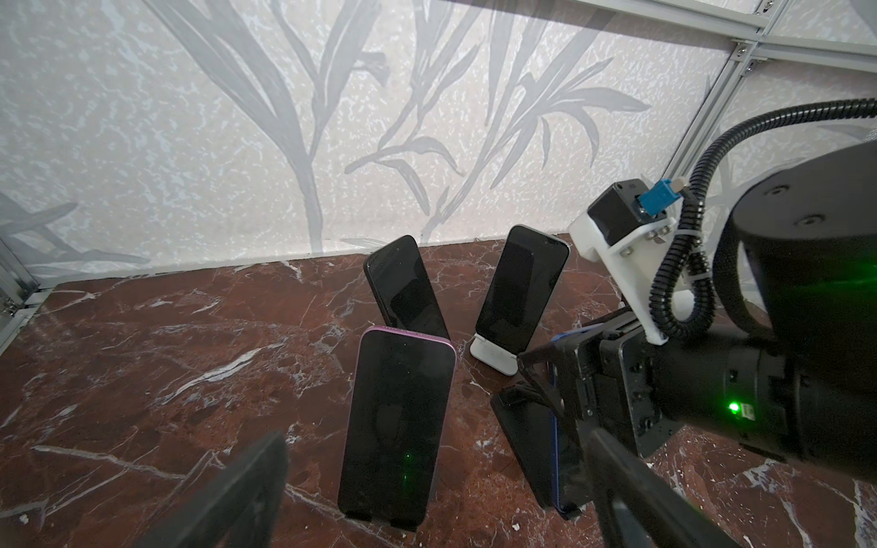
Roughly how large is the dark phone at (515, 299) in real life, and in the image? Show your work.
Actual size ≈ 14.3 cm
Edge pixels: (496, 344), (543, 233)
Size in pixels = √((543 − 496)² + (344 − 233)²) = 121 px
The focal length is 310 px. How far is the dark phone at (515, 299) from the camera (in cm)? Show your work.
Depth = focal length × actual size ÷ size in pixels = 310 × 14.3 ÷ 121 = 36.6 cm
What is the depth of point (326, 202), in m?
0.518
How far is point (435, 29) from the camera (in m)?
0.428
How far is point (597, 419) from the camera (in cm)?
18.9
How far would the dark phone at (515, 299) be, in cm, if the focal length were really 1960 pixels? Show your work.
Depth = focal length × actual size ÷ size in pixels = 1960 × 14.3 ÷ 121 = 231.6 cm
